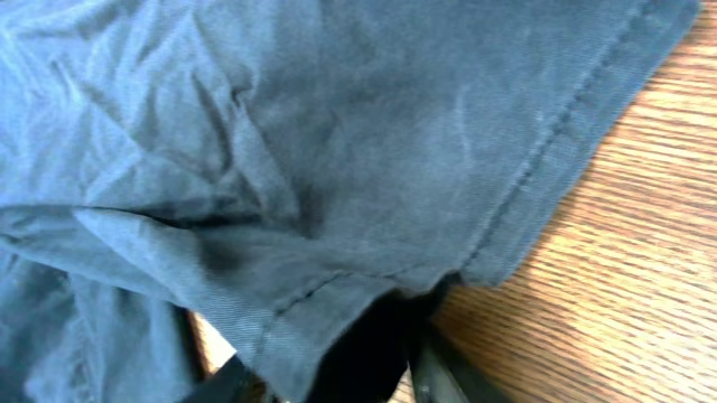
Seen from the camera, the spot at (112, 350) lies at a depth of 160mm.
As the crow flies, the spot at (160, 74) to the spot at (296, 120) is 73mm.
The spot at (112, 350) and the spot at (184, 353) are 44mm apart.
When the spot at (160, 74) and the spot at (296, 120) are compared by camera distance, the farther is the spot at (160, 74).
The camera is separated from the spot at (380, 33) by 115mm.
The segment joining the spot at (211, 314) and the spot at (380, 33) has a length of 95mm.
Comparing the spot at (211, 314) and the spot at (99, 367), the more distant object is the spot at (99, 367).
